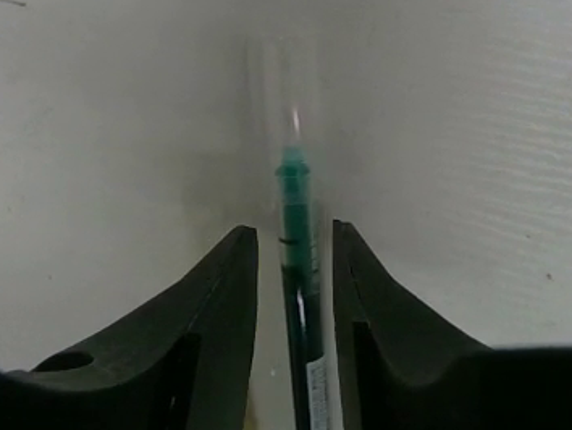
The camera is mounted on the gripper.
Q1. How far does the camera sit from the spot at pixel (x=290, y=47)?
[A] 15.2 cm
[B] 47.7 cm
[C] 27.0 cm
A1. [A] 15.2 cm

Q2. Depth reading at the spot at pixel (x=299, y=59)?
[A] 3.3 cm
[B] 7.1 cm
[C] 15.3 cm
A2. [C] 15.3 cm

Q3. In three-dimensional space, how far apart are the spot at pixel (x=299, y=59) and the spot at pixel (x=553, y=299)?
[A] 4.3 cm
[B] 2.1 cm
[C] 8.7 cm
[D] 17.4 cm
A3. [C] 8.7 cm

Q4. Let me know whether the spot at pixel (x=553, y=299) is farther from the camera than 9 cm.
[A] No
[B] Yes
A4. [B] Yes

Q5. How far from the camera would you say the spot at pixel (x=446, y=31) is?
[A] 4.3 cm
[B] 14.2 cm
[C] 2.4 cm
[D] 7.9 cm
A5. [B] 14.2 cm

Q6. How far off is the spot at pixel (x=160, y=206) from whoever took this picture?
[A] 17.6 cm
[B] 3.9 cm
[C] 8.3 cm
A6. [A] 17.6 cm

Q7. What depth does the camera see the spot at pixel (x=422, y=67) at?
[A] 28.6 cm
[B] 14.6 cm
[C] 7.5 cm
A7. [B] 14.6 cm

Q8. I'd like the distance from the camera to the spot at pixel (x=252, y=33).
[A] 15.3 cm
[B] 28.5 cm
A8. [A] 15.3 cm

